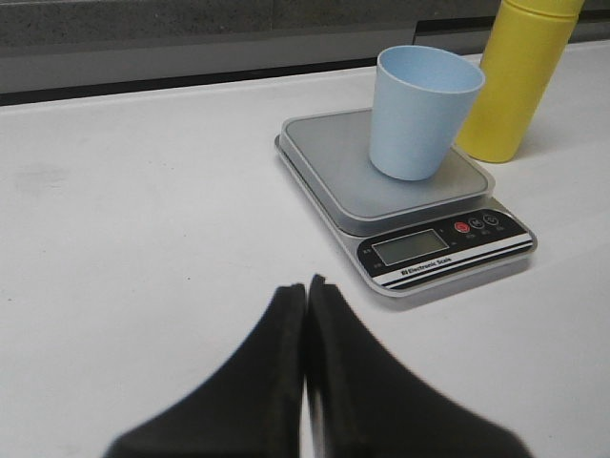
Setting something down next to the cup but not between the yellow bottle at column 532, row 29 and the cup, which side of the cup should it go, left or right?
left
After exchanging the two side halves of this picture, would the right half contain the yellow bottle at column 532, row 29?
no
